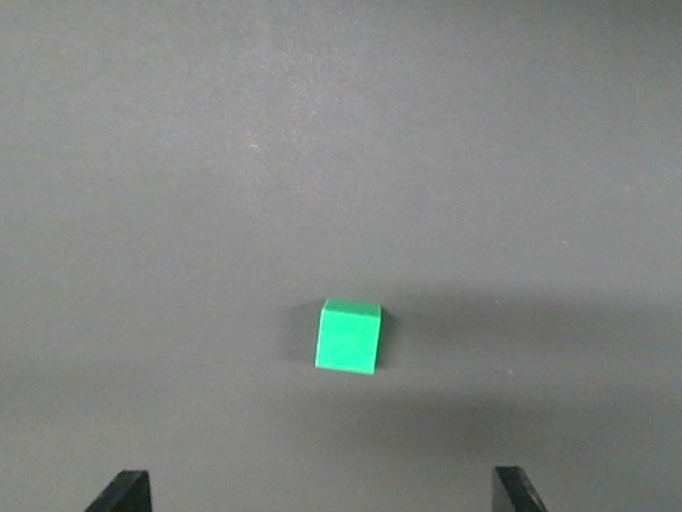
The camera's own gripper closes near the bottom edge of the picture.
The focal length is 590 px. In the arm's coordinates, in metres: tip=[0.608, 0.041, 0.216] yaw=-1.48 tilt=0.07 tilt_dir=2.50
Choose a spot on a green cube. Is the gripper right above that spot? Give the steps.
Green cube: pixel (349, 336)
Where the gripper would land: (357, 349)
Gap right in the image ≈ -0.004 m
Gap up in the image ≈ 0.008 m
Image right, in the arm's axes = (cos(yaw), sin(yaw)) = (cos(-1.48), sin(-1.48)) = (0.091, -0.996)
Image up, in the arm's axes = (-sin(yaw), cos(yaw)) = (0.996, 0.091)
Move = gap right * image right + gap up * image up = -0.004 * (0.091, -0.996) + 0.008 * (0.996, 0.091) = (0.008, 0.005) m
New position = tip + move = (0.608, 0.041) + (0.008, 0.005) = (0.616, 0.046) m
Length of the move = sqrt(0.008^2 + 0.005^2) = 0.009 m
Lined up (within 0.02 m)? 0.009 < 0.02, so yes
